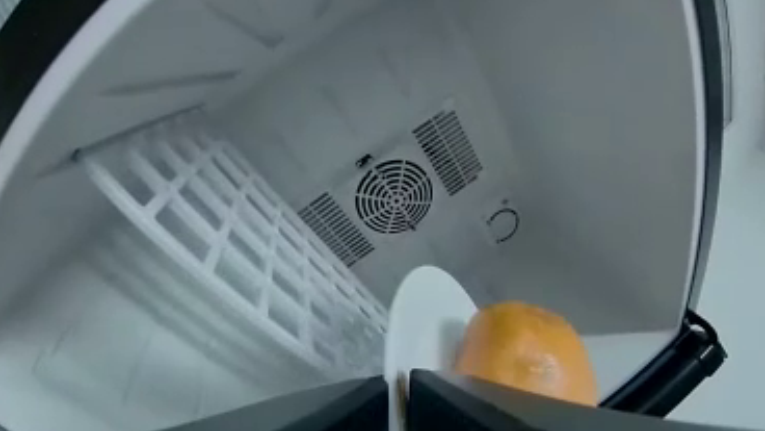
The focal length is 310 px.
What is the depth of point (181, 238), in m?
0.119
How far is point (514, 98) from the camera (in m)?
0.268
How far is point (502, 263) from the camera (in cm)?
38.8
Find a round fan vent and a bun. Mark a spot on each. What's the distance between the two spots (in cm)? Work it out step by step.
Round fan vent: pixel (389, 192), depth ≈ 30.1 cm
Bun: pixel (522, 357), depth ≈ 12.6 cm
Difference across the image ≈ 10.8 cm
Depth difference = 30.1 − 12.6 = 17.5 cm
Distance = √(difference across the image² + depth difference²) = √(10.8² + 17.5²) = 20.6 cm
